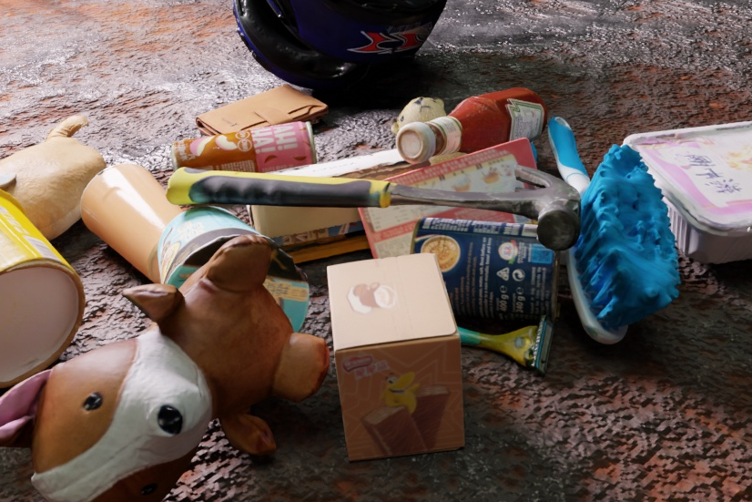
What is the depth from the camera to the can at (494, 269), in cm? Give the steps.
Edge pixels: (411, 251), (558, 261)
True size across the line of sight ≈ 11.4 cm
Apparent size = √((558 - 411)² + (261 - 251)²) = 147 px
Focal length ≈ 840 px
Depth = focal length × true size / apparent size = 840 × 11.4 / 147 = 65.1 cm
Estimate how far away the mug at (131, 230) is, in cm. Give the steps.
Edge pixels: (80, 203), (159, 269)
True size across the line of sight ≈ 9.3 cm
Apparent size = √((159 - 80)² + (269 - 203)²) = 103 px
Depth = focal length × true size / apparent size = 840 × 9.3 / 103 = 75.8 cm
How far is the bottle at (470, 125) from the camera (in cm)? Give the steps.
Edge pixels: (395, 140), (545, 109)
True size across the line of sight ≈ 14.2 cm
Apparent size = √((545 - 395)² + (140 - 109)²) = 153 px
Depth = focal length × true size / apparent size = 840 × 14.2 / 153 = 78.0 cm
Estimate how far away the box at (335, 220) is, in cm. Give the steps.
Edge pixels: (249, 217), (411, 169)
True size across the line of sight ≈ 15.5 cm
Apparent size = √((411 - 249)² + (217 - 169)²) = 169 px
Depth = focal length × true size / apparent size = 840 × 15.5 / 169 = 77.0 cm
